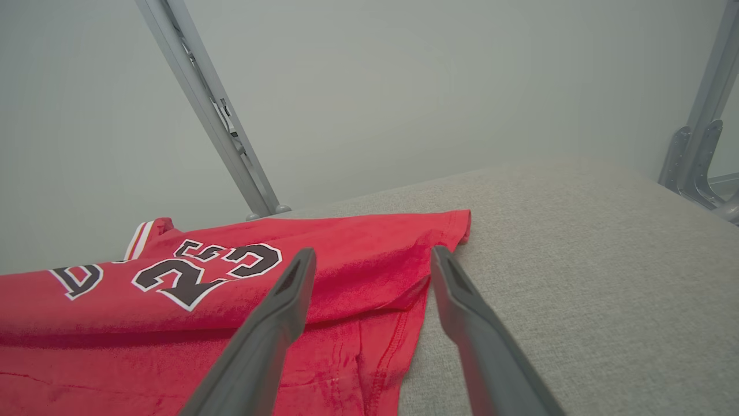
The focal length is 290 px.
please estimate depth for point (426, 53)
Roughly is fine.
20 in

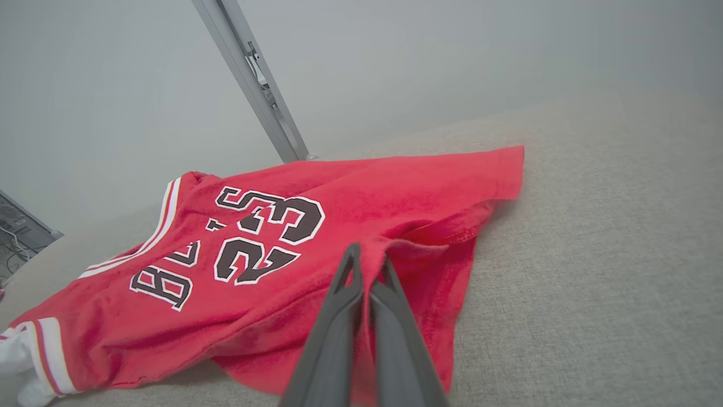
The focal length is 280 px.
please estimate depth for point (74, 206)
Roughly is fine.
33 in

